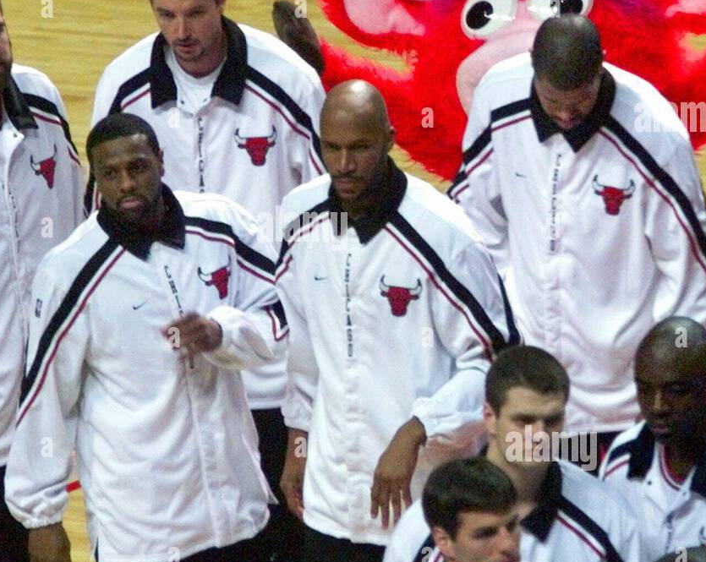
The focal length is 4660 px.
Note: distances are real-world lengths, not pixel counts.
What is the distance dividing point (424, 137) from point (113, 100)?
2.09m

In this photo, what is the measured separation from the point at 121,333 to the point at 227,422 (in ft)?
1.18

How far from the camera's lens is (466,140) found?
10.7m

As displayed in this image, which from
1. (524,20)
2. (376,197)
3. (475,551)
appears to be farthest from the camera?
(524,20)

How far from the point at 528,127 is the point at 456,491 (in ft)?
8.09

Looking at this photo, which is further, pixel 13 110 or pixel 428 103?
pixel 428 103

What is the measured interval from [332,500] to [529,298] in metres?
1.07

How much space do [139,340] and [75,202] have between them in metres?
1.09

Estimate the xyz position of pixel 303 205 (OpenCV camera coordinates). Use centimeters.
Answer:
(-10, -16, 961)

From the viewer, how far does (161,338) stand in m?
9.28

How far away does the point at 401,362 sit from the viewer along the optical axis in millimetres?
9354

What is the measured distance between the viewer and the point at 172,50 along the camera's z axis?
35.4ft

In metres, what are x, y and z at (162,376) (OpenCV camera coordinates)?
(-0.38, 0.19, 9.31)

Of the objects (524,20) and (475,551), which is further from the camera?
(524,20)

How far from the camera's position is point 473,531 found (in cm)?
793

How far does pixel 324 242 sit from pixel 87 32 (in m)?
10.1

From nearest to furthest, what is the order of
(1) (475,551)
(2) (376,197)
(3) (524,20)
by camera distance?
1. (1) (475,551)
2. (2) (376,197)
3. (3) (524,20)

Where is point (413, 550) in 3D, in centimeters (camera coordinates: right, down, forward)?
(11, 49, 846)

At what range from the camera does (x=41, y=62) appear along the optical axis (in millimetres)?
18766

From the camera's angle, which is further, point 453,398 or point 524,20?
point 524,20

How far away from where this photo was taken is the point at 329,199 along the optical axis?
31.2 feet

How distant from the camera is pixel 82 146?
56.0ft

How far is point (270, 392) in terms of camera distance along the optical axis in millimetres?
10484
